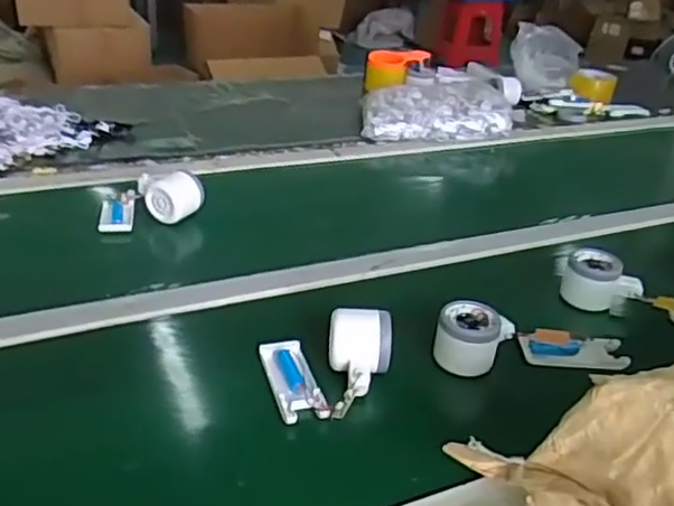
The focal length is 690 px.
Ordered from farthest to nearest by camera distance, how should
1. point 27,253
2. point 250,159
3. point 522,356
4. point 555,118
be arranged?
point 555,118 > point 250,159 > point 27,253 > point 522,356

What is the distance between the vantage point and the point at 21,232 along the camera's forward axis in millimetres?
829

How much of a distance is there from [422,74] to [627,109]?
1.410 ft

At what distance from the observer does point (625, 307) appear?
0.762 meters

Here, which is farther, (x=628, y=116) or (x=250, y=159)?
(x=628, y=116)

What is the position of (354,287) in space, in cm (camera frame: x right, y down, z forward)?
(1.9, 3.8, 76.7)

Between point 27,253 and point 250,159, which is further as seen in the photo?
point 250,159

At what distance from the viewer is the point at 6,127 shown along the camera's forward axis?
1019 mm

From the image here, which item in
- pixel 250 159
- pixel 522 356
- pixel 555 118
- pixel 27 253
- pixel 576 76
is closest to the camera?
pixel 522 356

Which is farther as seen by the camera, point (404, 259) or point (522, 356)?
point (404, 259)

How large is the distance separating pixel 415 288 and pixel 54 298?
0.395 metres

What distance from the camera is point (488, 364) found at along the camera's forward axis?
660 millimetres

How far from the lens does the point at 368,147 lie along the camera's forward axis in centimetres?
117.1

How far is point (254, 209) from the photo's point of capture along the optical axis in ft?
3.039

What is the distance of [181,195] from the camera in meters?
0.877

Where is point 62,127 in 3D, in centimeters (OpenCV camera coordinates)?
(-43.4, -19.9, 108.8)

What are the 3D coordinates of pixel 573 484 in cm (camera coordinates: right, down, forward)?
(13.8, 13.5, 40.3)

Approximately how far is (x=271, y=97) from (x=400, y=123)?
0.970ft

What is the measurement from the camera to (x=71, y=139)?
1076mm

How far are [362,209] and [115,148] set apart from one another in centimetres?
41.5

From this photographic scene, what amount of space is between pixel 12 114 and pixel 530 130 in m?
0.870

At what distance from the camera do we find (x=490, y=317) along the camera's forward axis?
2.168 feet

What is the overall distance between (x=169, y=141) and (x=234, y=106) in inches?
8.09
